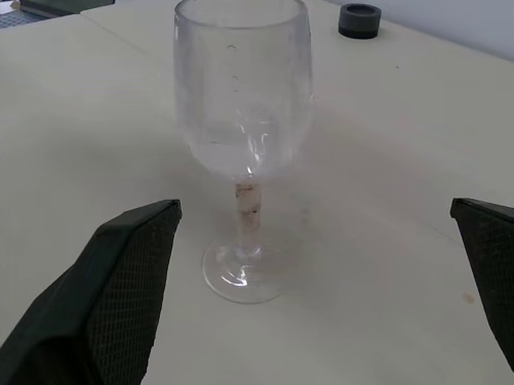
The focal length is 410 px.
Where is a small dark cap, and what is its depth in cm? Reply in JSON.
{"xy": [359, 23], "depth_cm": 62.1}
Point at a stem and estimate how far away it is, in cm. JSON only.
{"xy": [247, 194], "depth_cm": 23.0}
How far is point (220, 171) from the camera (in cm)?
20.3
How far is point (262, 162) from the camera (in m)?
0.20
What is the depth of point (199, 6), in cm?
18.3
